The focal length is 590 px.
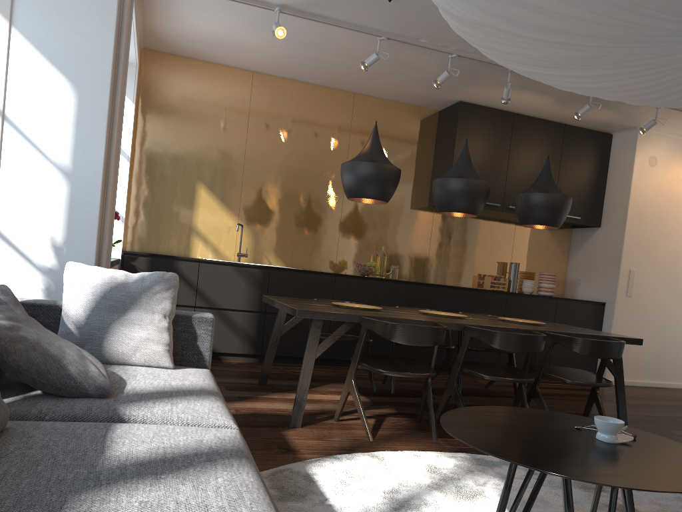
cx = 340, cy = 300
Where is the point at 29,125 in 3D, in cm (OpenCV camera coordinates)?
(-147, -83, 278)

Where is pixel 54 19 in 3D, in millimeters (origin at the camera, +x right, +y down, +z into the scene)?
(-1353, -1326, 2779)

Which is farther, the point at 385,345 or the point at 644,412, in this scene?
the point at 385,345

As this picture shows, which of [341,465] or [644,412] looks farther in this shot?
[644,412]

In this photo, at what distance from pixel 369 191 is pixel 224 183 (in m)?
2.45

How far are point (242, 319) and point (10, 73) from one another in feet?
9.58

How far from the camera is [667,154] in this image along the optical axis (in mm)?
6446

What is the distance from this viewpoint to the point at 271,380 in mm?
4655

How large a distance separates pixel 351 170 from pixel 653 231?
14.0ft

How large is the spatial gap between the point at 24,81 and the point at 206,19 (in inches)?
91.3

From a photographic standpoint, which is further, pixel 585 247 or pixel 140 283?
pixel 585 247

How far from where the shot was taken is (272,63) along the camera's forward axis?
5.55 m

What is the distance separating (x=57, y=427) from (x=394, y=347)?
3.42 metres

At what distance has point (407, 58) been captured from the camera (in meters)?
5.05

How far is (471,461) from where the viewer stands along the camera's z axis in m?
3.08

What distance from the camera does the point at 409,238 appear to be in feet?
21.4

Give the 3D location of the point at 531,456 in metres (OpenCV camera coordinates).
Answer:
(0.53, 0.43, 1.63)

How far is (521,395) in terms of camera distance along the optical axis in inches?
152

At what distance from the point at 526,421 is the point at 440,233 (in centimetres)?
474

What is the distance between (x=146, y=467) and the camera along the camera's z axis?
133 cm

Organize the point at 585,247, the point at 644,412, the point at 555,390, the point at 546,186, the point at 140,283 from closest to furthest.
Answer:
the point at 140,283, the point at 546,186, the point at 644,412, the point at 555,390, the point at 585,247

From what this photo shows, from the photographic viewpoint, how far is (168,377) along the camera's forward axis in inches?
90.8

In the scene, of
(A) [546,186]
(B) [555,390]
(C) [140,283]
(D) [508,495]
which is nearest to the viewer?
(D) [508,495]
